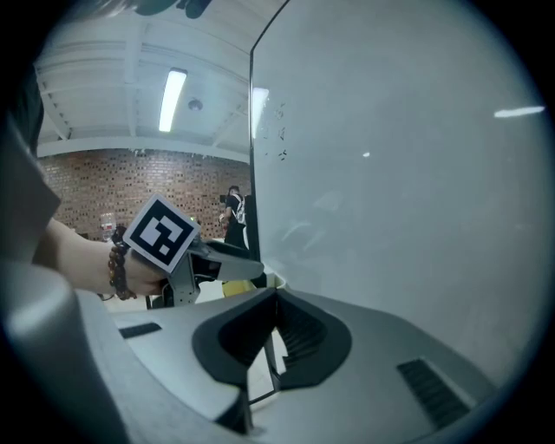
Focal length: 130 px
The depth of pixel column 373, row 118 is 81 millimetres.
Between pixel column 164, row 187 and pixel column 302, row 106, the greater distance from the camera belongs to pixel column 164, row 187.
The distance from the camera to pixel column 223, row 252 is 232 millimetres.
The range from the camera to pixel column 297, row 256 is 191 millimetres.
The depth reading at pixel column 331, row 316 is 62 millimetres.
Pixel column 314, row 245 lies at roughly 162 millimetres from the camera.
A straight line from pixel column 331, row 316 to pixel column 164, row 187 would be 3010 millimetres long.
